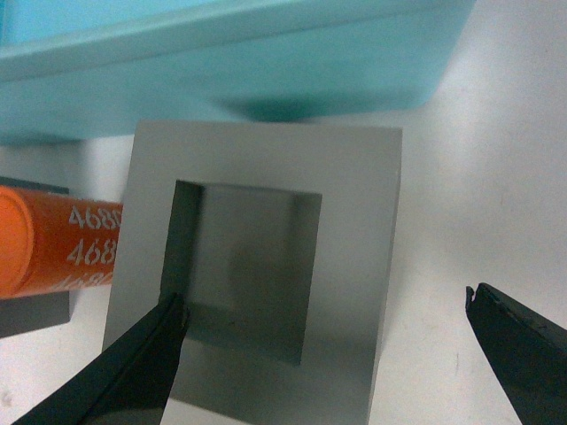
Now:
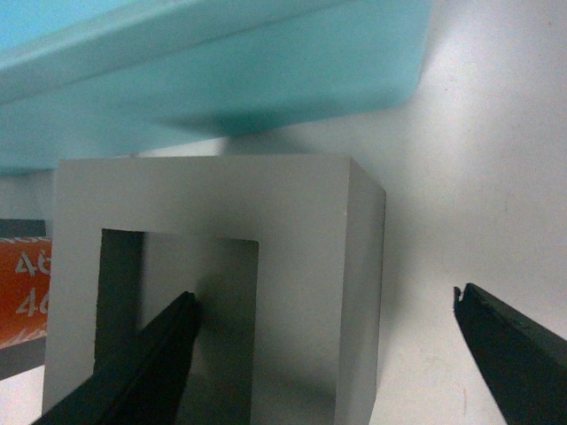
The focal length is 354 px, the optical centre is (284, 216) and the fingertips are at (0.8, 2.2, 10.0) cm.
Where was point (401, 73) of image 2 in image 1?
[428, 77]
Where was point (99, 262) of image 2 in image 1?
[171, 208]
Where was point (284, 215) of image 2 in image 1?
[345, 174]
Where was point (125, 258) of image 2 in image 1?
[189, 209]
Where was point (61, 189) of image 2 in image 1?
[140, 143]
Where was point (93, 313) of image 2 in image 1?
[162, 252]
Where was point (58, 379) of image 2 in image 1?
[124, 311]
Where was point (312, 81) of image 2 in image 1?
[354, 76]
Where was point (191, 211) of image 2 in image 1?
[262, 167]
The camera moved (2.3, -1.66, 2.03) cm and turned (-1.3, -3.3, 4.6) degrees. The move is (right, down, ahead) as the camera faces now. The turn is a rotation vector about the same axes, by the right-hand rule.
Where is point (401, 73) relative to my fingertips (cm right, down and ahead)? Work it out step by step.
Same point in image 1: (428, 77)
Lens distortion: small
Without the rotation = (428, 77) rotated by (1.3, 3.3, -4.6) degrees = (441, 52)
Disparity in x = 441 - 401 = 40 px
Pixels from centre = 441 - 284 = 157 px
Depth = (focal length · move right - pixels from centre · move ahead) / disparity = (354 · 2.3 - 157 · 2.03) / 40 = (814.2 - 318.71) / 40 = 495.49 / 40 = 12.4 cm
Right of the camera = (x - centre x) · depth / focal length = (401 - 284) · 12.4 / 354 = 4.1 cm
Down from the camera = (y - centre y) · depth / focal length = (73 - 216) · 12.4 / 354 = -5.0 cm
From the fingertips = (right, down, depth) - fingertips = (4.1, -5.0, 12.4) - (0.8, 2.2, 10.0) = (3.3, -7.2, 2.4) cm
If I closed now, would that point be between the fingertips? no
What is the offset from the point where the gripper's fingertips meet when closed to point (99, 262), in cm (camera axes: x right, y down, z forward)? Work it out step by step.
Same point in image 1: (171, 208)
Lens distortion: small
Without the rotation = (171, 208) rotated by (1.3, 3.3, -4.6) degrees = (192, 208)
Disparity in x = 192 - 99 = 93 px
Pixels from centre = 192 - 284 = -92 px
Depth = (focal length · move right - pixels from centre · move ahead) / disparity = (354 · 2.3 - (-92) · 2.03) / 93 = (814.2 - (-186.76)) / 93 = 1000.96 / 93 = 10.8 cm
Right of the camera = (x - centre x) · depth / focal length = (99 - 284) · 10.8 / 354 = -5.6 cm
Down from the camera = (y - centre y) · depth / focal length = (262 - 216) · 10.8 / 354 = 1.4 cm
From the fingertips = (right, down, depth) - fingertips = (-5.6, 1.4, 10.8) - (0.8, 2.2, 10.0) = (-6.4, -0.8, 0.8) cm
If I closed now, would that point be between the fingertips? no
